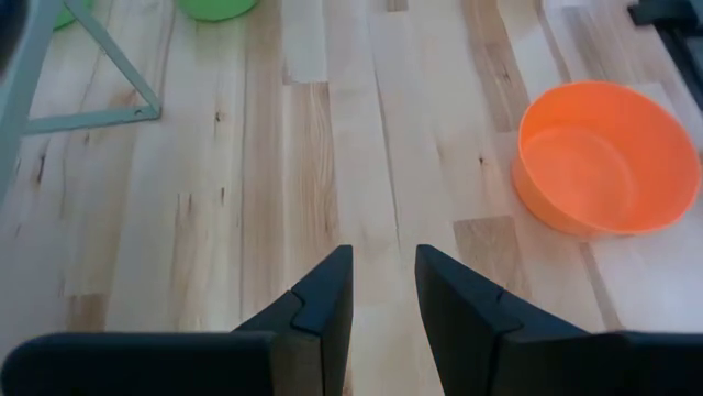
The gap from the gripper tips to the orange bowl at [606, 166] is around 26.8 cm.
